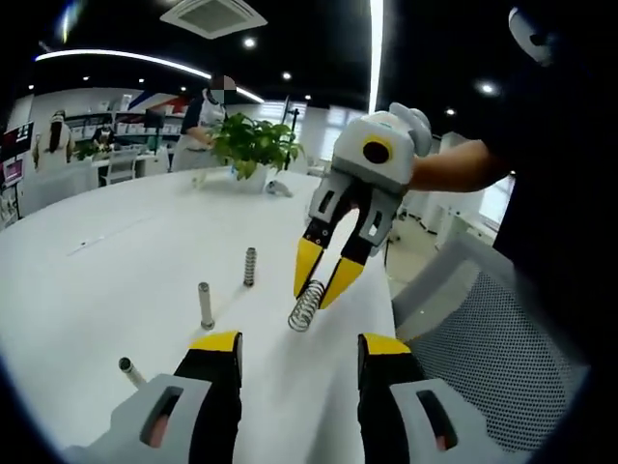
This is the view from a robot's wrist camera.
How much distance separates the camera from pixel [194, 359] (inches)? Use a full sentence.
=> Pixel [194, 359] sits 2.8 in from the camera.
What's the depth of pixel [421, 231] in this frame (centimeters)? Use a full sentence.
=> Looking through the camera, pixel [421, 231] is about 407.5 cm away.
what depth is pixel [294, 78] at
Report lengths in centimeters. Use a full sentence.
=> From the lens, pixel [294, 78] is about 339.5 cm away.
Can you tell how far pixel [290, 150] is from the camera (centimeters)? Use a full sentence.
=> The range from the camera to pixel [290, 150] is 79.8 cm.
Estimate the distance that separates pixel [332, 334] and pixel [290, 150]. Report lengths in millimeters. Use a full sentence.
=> The actual distance between pixel [332, 334] and pixel [290, 150] is close to 758 mm.
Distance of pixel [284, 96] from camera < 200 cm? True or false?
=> False
